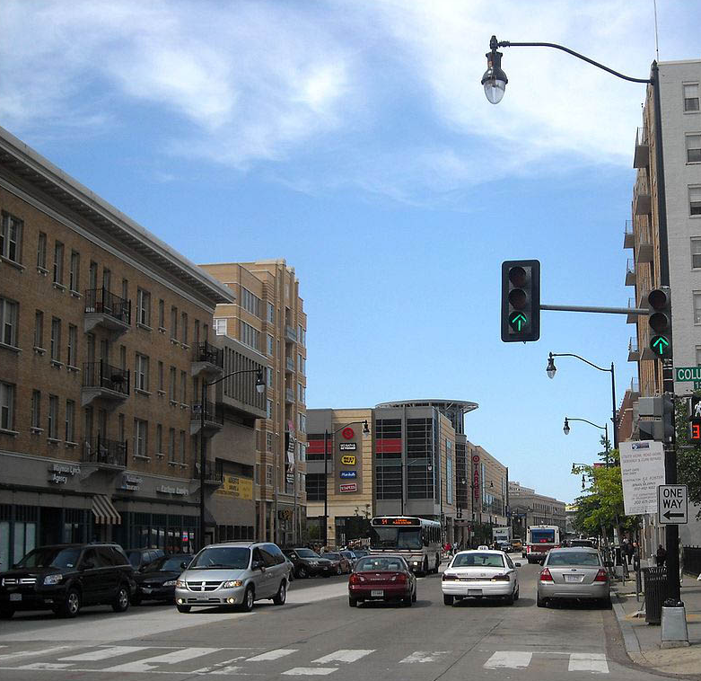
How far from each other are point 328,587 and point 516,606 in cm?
1682

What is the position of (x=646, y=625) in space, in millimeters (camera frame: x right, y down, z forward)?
(6108, 5877, 21581)

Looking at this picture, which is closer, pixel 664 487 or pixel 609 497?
pixel 664 487

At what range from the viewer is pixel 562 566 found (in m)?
27.2

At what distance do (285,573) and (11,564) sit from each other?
15382 mm

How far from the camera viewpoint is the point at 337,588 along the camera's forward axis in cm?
4246

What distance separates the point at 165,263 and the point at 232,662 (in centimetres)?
4194

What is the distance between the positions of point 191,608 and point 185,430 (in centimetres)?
3195

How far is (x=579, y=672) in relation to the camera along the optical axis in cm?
1480

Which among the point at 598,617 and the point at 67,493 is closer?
the point at 598,617

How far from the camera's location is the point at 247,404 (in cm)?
7017

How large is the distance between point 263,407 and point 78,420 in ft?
90.7

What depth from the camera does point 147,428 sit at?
54.6 metres

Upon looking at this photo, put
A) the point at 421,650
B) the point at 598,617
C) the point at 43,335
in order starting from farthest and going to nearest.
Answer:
the point at 43,335 > the point at 598,617 > the point at 421,650

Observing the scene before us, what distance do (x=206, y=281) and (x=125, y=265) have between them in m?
9.61

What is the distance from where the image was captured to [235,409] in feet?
224

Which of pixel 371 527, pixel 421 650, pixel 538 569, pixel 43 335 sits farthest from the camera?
pixel 538 569

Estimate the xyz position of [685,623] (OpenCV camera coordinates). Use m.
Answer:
(5.56, 4.69, 17.38)

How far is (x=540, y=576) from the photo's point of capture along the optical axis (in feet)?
90.2

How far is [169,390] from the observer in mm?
57766

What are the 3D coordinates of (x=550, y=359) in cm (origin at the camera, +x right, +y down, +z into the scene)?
(904, 87, 4729)

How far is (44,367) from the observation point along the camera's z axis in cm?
4355

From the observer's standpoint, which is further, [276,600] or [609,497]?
[609,497]
